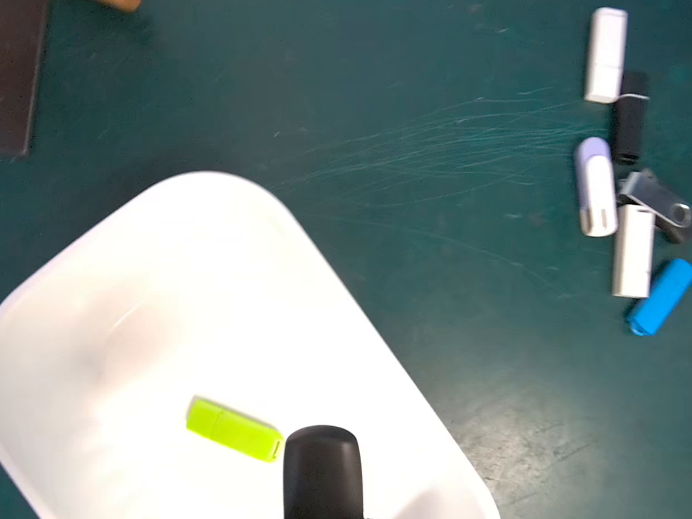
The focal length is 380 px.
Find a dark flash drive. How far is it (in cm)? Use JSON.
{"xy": [631, 103], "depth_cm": 25.0}
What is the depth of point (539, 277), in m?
0.247
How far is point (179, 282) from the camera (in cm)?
22.7
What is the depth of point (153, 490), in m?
0.220
